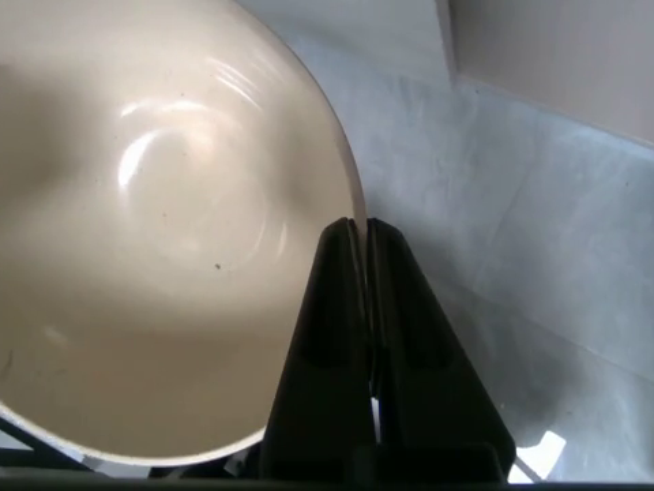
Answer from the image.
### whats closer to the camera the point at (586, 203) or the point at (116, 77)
The point at (116, 77).

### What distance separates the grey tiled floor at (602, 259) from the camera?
Approximately 0.581 m.

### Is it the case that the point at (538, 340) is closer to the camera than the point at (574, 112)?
No.

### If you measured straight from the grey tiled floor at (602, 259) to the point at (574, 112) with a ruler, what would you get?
Approximately 0.208 m.

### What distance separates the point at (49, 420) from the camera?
Approximately 0.153 m.

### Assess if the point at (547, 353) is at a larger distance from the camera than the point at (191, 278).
Yes.

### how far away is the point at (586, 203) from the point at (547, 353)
Approximately 0.208 m.

